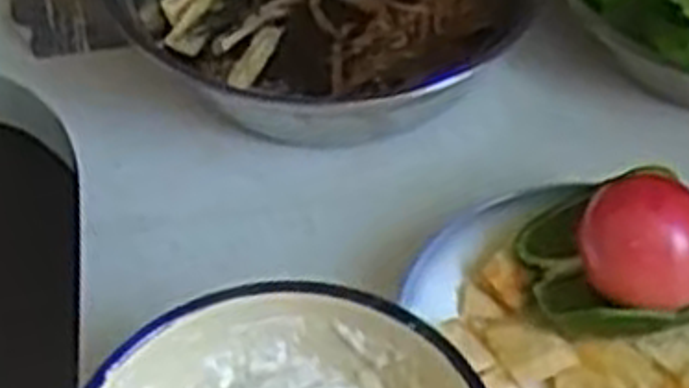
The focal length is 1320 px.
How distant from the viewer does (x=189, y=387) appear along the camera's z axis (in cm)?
58.9

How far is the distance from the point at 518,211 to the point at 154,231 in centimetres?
20.7

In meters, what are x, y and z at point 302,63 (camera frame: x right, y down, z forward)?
(-0.024, -0.073, 0.736)

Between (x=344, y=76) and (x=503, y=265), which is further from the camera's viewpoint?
(x=344, y=76)

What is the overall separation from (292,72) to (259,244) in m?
0.097

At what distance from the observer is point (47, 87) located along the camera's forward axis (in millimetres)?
817

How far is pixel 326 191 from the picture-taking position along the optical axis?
72.9cm

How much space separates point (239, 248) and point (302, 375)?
151 millimetres

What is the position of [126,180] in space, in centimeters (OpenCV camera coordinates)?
(-12.3, -0.8, 74.5)

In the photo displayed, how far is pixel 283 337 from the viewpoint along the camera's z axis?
0.595 meters

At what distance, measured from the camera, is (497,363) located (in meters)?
0.609

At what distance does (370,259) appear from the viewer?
2.456 feet

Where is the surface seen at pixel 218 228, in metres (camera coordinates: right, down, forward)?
(-0.069, 0.019, 0.730)

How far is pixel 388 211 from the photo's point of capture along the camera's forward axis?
738mm

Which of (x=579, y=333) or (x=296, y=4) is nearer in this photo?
(x=579, y=333)

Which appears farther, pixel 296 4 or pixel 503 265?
pixel 296 4

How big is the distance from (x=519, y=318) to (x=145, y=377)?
0.584 feet

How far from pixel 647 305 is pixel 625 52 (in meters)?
0.197

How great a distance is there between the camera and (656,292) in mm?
591

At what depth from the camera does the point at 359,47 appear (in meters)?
0.750

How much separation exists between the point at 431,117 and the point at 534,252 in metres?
0.131
